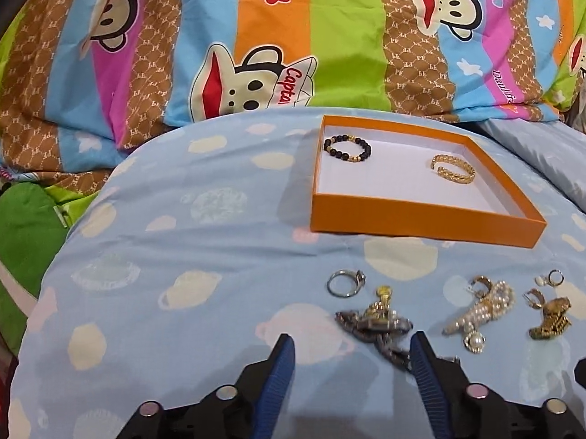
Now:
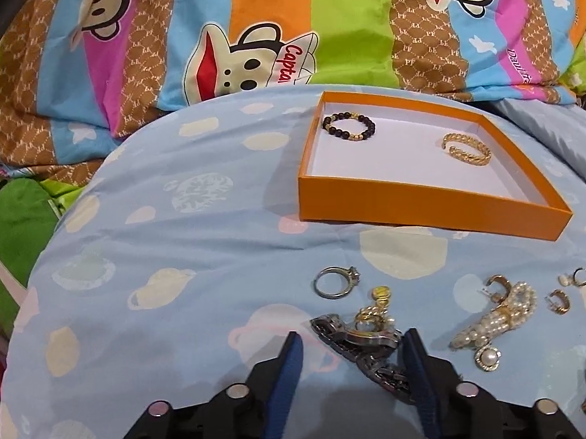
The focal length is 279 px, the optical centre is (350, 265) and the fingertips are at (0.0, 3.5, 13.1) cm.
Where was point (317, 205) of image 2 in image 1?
[326, 218]
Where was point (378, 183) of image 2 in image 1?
[378, 200]
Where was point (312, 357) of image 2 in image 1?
[330, 346]
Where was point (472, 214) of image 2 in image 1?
[458, 226]
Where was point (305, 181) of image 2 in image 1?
[318, 197]
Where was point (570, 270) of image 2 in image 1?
[545, 272]
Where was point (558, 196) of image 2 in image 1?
[535, 208]
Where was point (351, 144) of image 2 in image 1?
[350, 165]
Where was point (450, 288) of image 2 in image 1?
[440, 287]
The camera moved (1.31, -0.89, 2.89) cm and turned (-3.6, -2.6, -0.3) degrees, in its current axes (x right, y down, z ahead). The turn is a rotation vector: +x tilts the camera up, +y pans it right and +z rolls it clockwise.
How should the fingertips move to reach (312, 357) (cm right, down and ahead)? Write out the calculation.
Match in image 1: (330, 346)
Lens distortion: small
Without the rotation = (330, 346) rotated by (3.6, 2.6, 0.3) degrees = (343, 327)
Shift in x = 343 - 312 = 31 px
Pixels from centre = 343 - 350 = -7 px
Depth = (focal length * move right - pixels from centre * move ahead) / shift = (279 * 1.31 - (-7) * 2.89) / 31 = (365.49 - (-20.23)) / 31 = 385.72 / 31 = 12.4 cm
Right of the camera: about -1.7 cm
Down from the camera: about 4.3 cm
From the fingertips = (right, down, depth) - fingertips = (-1.7, 4.3, 12.4) - (0.0, 3.5, 13.1) = (-1.7, 0.8, -0.7) cm
Between the fingers? yes
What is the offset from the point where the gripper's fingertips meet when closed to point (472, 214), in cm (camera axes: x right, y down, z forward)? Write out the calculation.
Match in image 1: (458, 226)
Lens distortion: small
Without the rotation = (458, 226) rotated by (3.6, 2.6, 0.3) degrees = (474, 208)
Shift in y = 208 - 214 = -6 px, too small to triangulate
Depth: about 16.9 cm
Right of the camera: about 8.1 cm
Down from the camera: about -3.3 cm
From the fingertips = (right, down, depth) - fingertips = (8.1, -3.3, 16.9) - (0.0, 3.5, 13.1) = (8.1, -6.8, 3.8) cm
Between the fingers? no
